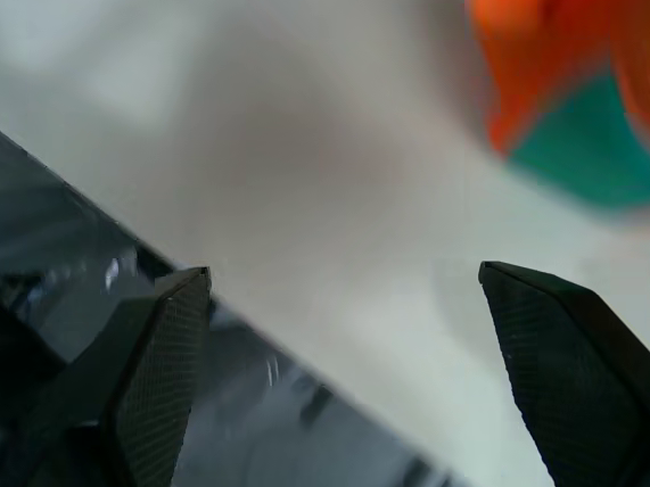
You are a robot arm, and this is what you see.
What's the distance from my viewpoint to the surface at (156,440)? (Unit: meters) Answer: Depth: 0.070 metres.
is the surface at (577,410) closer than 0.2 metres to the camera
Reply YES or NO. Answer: YES
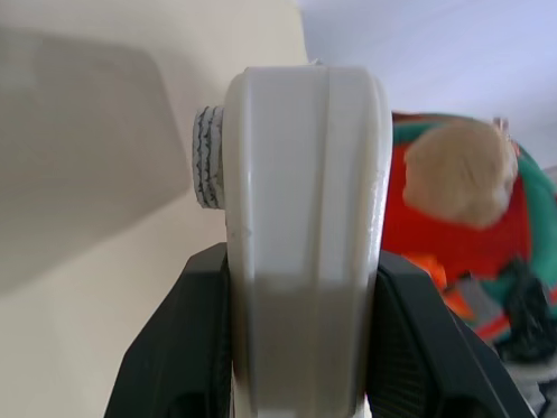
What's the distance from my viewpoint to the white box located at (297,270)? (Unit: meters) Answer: Depth: 0.075 metres.
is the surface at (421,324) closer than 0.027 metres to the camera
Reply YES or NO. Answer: NO
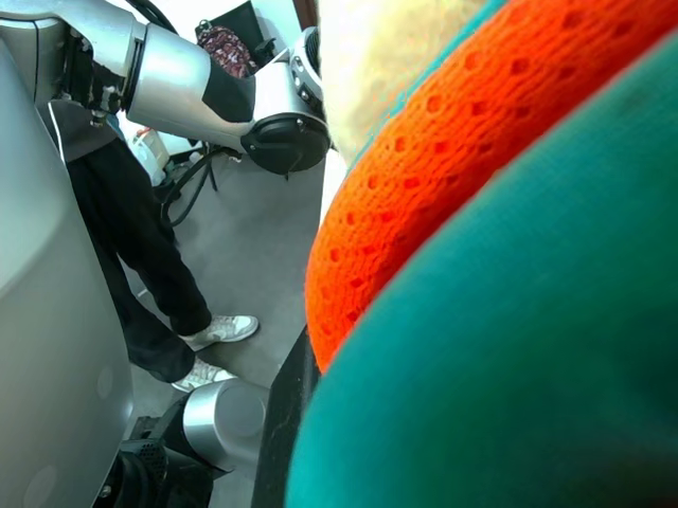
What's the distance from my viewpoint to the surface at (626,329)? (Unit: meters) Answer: Depth: 0.048 metres.
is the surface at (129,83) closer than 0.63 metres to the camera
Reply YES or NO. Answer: YES
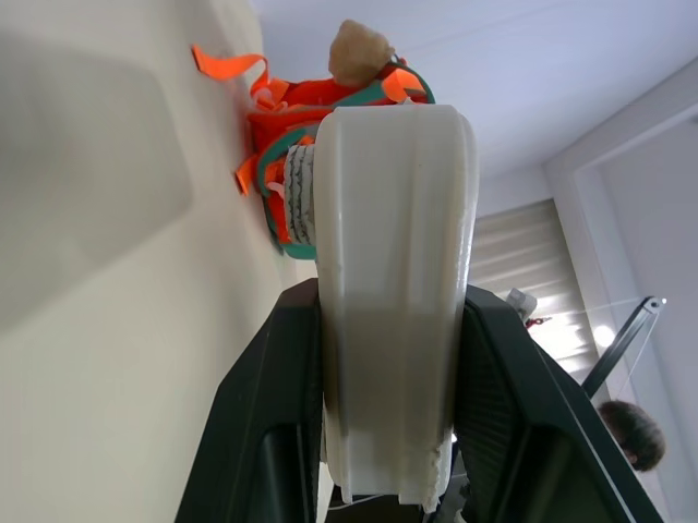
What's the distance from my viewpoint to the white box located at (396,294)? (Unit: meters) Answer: Depth: 0.075 metres.
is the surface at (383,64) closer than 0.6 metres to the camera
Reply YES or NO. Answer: YES
